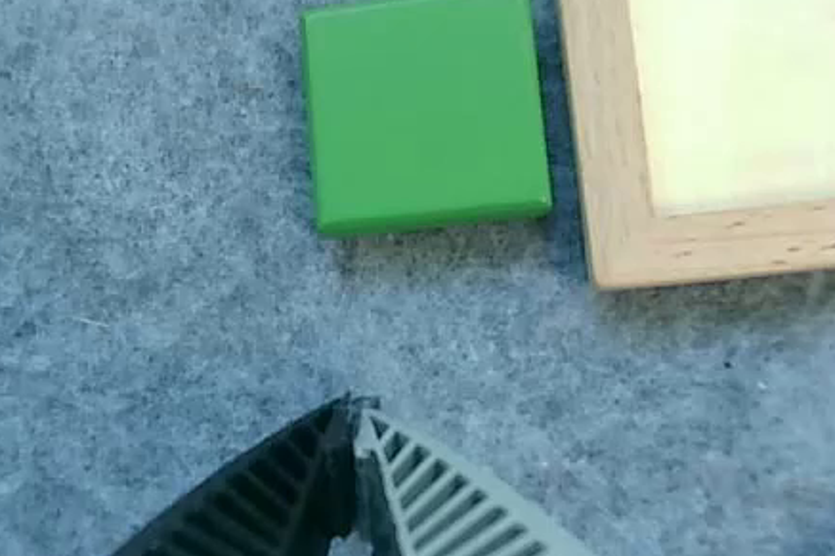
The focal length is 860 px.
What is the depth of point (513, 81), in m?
0.122
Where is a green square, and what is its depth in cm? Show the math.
Position in the image: (425, 104)
Opposite edges: (307, 121), (538, 96)
Apparent size = √((538 - 307)² + (121 - 96)²) = 232 px
Real size ≈ 3.3 cm
Distance from the camera = focal length · real size / apparent size = 860 · 3.3 / 232 = 12.2 cm
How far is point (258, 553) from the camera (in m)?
0.096
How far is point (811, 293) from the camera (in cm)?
12.4
